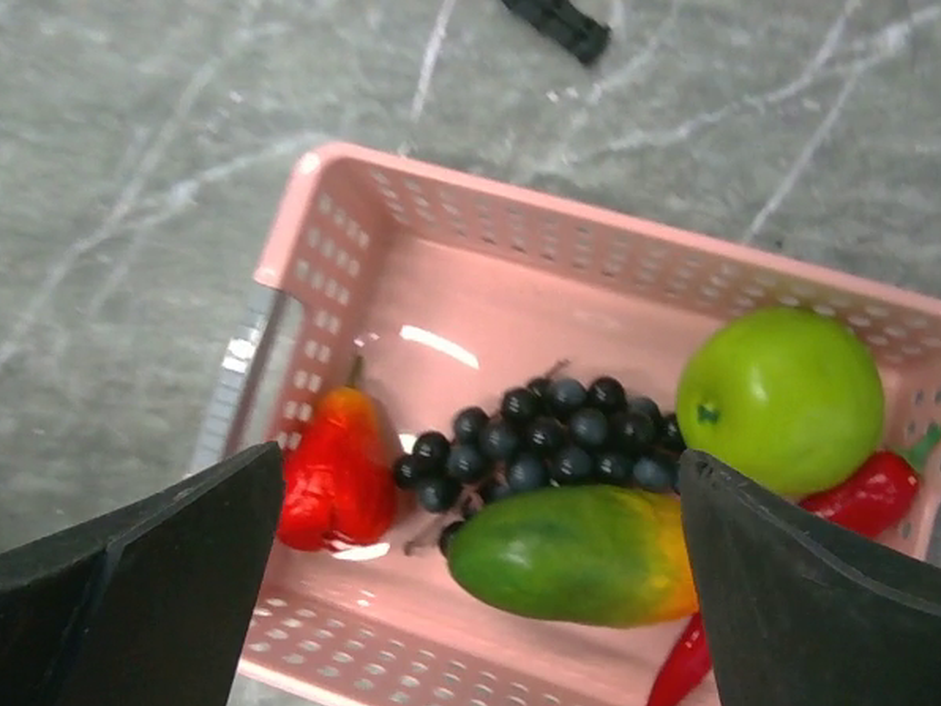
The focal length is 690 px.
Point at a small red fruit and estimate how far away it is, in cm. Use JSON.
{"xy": [333, 465], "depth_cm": 29.1}
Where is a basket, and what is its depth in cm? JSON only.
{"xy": [453, 207], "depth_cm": 29.6}
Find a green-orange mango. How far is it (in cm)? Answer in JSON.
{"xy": [564, 553], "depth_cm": 25.7}
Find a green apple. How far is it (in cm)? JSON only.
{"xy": [780, 400], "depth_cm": 25.6}
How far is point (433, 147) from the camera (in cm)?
36.2
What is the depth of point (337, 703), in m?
0.25
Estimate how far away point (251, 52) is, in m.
0.38
